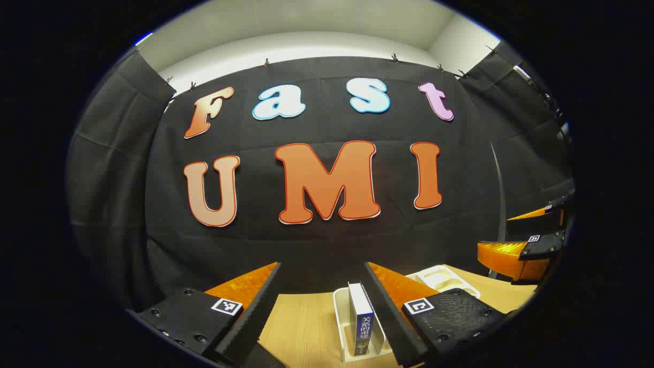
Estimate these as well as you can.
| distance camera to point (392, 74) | 655 mm |
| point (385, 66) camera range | 656 mm |
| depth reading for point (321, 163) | 599 mm |
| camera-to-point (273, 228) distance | 582 mm |
